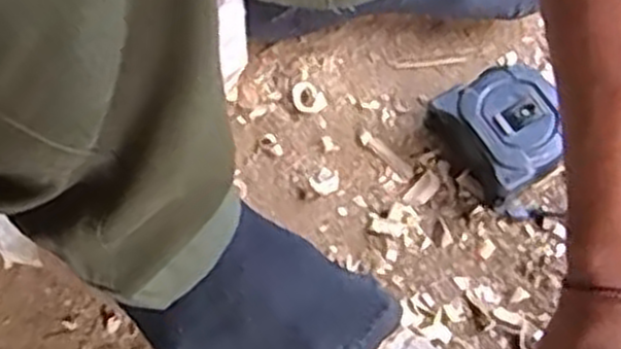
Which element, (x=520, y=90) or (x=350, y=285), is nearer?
(x=350, y=285)

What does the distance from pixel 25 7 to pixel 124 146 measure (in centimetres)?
15.8

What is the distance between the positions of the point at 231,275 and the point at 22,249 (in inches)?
7.21

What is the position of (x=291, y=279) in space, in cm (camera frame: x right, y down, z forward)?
(-1.0, 5.5, 43.1)

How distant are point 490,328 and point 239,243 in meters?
0.198

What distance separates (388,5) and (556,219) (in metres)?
0.196

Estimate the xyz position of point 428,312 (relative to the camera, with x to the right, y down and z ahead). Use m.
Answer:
(0.078, 0.091, 0.541)

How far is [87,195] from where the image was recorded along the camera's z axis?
356 millimetres

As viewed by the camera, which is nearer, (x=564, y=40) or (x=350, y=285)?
(x=564, y=40)

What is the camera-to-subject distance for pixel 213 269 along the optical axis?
16.80 inches

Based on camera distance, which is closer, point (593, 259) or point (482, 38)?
point (593, 259)

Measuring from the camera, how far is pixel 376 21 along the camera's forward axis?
63.1 centimetres

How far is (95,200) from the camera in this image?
0.354 meters

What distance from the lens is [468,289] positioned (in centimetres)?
54.8

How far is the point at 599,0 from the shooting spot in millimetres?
249

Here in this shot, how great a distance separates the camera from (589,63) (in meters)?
0.257

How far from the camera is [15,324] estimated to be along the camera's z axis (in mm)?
542

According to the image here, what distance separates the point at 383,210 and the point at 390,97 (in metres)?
0.088

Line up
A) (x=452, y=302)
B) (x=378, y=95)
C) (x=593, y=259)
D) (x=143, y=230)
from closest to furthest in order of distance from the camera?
(x=593, y=259)
(x=143, y=230)
(x=452, y=302)
(x=378, y=95)

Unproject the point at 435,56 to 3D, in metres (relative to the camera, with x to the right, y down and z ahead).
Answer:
(0.093, -0.089, 0.622)

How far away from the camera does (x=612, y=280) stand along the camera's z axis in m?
0.259

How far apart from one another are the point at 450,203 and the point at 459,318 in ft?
0.269

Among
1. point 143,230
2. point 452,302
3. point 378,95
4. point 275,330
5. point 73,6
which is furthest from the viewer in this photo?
point 378,95
